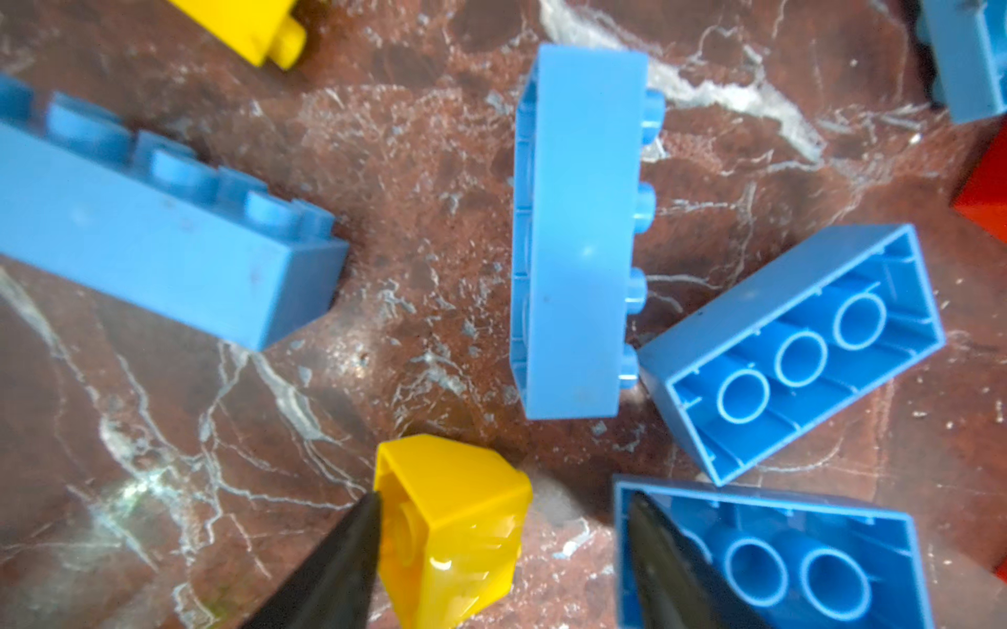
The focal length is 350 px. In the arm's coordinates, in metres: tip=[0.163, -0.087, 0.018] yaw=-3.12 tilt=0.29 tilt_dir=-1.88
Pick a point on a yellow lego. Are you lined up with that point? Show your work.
Yellow lego: at (456, 499)
Going straight down, the gripper lands at: (498, 516)
Offset right in the image ≈ -0.011 m
Offset up in the image ≈ 0.011 m
Image right, in the arm's axes = (cos(yaw), sin(yaw)) = (cos(-3.12), sin(-3.12)) = (-1.000, -0.022)
Image up, in the arm's axes = (-sin(yaw), cos(yaw)) = (0.022, -1.000)
Move = offset right × image right + offset up × image up = -0.011 × (-1.000, -0.022) + 0.011 × (0.022, -1.000) = (0.011, -0.011) m
Target = tip + move = (0.163, -0.087) + (0.011, -0.011) = (0.174, -0.098) m
Length of the move = √(0.011² + (-0.011)²) = 0.016 m
Lined up (within 0.02 m)? 0.016 < 0.02, so yes
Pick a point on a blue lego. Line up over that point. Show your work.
Blue lego: at (162, 230)
Going straight down, the gripper lands at: (498, 516)
Offset right in the image ≈ -0.058 m
Offset up in the image ≈ 0.069 m
Image right, in the arm's axes = (cos(yaw), sin(yaw)) = (cos(-3.12), sin(-3.12)) = (-1.000, -0.022)
Image up, in the arm's axes = (-sin(yaw), cos(yaw)) = (0.022, -1.000)
Move = offset right × image right + offset up × image up = -0.058 × (-1.000, -0.022) + 0.069 × (0.022, -1.000) = (0.060, -0.068) m
Target = tip + move = (0.163, -0.087) + (0.060, -0.068) = (0.223, -0.155) m
Length of the move = √(0.060² + (-0.068)²) = 0.091 m
Lined up before moving (within 0.02 m)? 0.091 ≥ 0.02, so no
